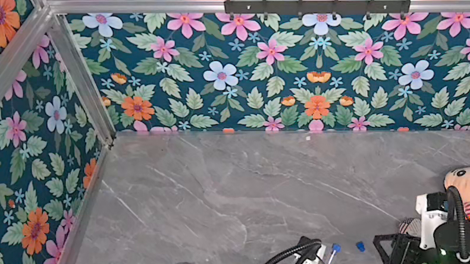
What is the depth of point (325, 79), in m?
1.136
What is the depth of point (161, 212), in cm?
106.4
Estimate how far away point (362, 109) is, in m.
1.202
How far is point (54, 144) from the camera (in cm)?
103.4
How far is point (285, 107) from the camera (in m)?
1.198
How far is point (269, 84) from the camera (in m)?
1.146
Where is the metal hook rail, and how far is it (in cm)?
(265, 7), 94.2 cm
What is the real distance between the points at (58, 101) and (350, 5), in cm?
72.1
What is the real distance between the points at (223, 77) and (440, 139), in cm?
62.2
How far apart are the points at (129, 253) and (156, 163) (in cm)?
26.7
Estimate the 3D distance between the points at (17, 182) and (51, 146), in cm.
15.0
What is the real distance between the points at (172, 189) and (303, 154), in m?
0.356
